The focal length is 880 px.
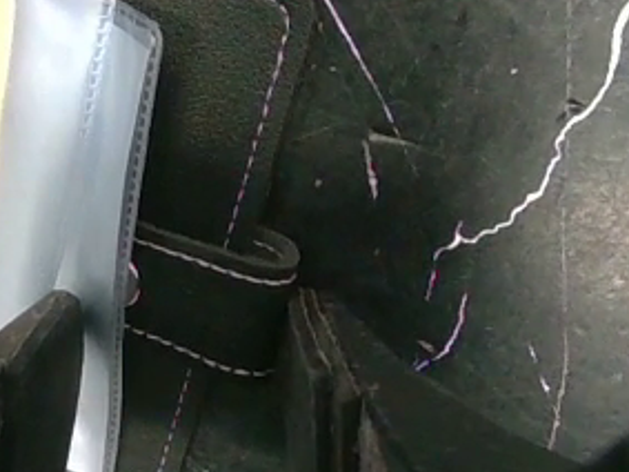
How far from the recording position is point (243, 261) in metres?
0.141

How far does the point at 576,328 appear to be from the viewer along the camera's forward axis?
0.482 feet

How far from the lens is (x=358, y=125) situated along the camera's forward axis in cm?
14.0

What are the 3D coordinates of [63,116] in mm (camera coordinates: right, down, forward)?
(-40, -19, 134)

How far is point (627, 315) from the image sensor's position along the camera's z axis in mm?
145

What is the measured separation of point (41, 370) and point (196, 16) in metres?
0.060

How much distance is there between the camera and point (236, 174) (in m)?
0.143

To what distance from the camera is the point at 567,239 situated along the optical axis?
0.465ft

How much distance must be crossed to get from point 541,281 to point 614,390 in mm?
23

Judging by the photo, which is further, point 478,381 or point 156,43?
point 478,381

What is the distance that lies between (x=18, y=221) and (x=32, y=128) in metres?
0.016

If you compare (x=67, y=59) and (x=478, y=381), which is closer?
(x=67, y=59)

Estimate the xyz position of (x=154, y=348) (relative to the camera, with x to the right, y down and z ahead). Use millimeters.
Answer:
(-28, 20, 152)

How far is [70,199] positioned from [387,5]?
2.30 inches

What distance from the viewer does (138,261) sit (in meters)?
0.143

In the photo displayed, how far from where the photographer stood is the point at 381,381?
10.1 cm

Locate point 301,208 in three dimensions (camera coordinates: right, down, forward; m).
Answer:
(-0.002, -0.005, 0.147)

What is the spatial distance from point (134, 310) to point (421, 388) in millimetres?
64

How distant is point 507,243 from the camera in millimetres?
144

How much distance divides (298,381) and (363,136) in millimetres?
41
